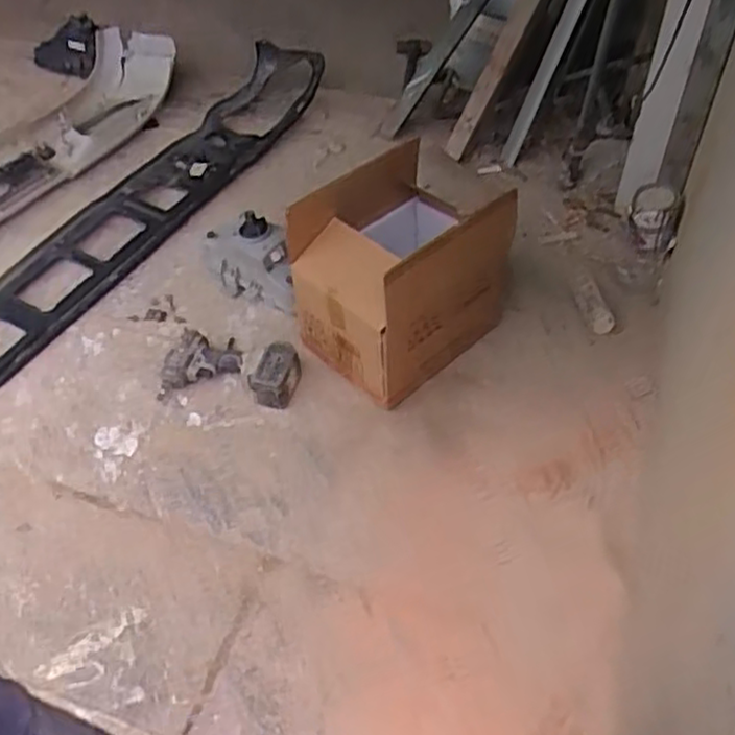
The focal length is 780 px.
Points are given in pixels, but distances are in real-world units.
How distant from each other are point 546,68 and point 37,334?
1.320 m

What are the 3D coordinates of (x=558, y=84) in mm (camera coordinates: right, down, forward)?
(505, -751, 2059)

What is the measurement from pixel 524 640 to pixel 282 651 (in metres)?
0.381

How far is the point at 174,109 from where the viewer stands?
2.187 meters

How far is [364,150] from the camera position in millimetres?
2069

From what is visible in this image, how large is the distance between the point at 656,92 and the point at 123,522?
1420 millimetres

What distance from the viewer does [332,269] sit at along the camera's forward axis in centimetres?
150.3

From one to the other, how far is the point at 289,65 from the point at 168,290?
82.7 cm

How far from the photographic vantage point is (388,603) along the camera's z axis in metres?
1.276

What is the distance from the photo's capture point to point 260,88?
2219 millimetres

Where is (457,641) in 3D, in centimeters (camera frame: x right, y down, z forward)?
(14.2, 43.0, 122.0)

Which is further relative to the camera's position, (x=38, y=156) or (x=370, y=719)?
(x=38, y=156)

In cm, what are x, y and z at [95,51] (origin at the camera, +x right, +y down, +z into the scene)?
(-81.6, -94.7, 233.2)

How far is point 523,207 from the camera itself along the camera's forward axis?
1908 millimetres

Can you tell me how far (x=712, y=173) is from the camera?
1705 mm

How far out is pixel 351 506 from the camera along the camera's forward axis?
137.3 centimetres

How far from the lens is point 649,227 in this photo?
1725 mm

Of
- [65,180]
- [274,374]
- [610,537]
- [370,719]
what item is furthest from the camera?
[65,180]

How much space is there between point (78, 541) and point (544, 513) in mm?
818

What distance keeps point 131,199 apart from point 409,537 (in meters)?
1.118

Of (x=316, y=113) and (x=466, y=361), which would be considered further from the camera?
(x=316, y=113)

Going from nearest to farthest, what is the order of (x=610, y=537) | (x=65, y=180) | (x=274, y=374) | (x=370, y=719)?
(x=370, y=719) → (x=610, y=537) → (x=274, y=374) → (x=65, y=180)

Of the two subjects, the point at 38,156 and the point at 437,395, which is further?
the point at 38,156
